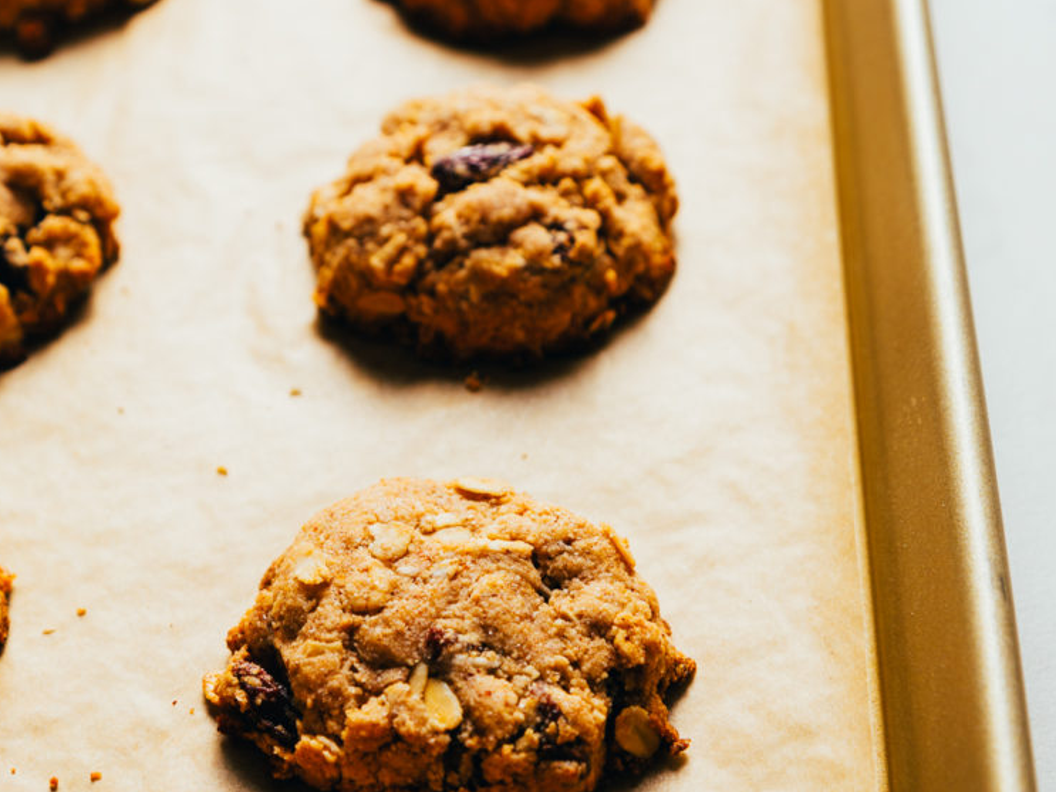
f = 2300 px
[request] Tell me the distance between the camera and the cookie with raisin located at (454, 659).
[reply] ~313 mm
